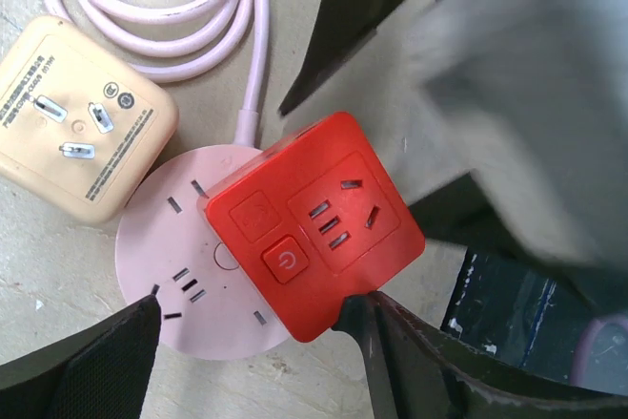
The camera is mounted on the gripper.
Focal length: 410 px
If the beige square plug block at (68,124) started tipping sideways toward the red square socket adapter, which side of the beige square plug block at (68,124), right or left as the camera sees it, would need a brace?
(A) right
(B) left
-> A
Loading items starting from the right side of the image, is the round pink socket loaded after or before the beige square plug block at (68,124)?
(A) after
(B) before
-> B
Sliding a ruler held flat across the picture from its top edge downward, which of the beige square plug block at (68,124) or the round pink socket does the ruler reach first?
(A) the beige square plug block
(B) the round pink socket
-> A
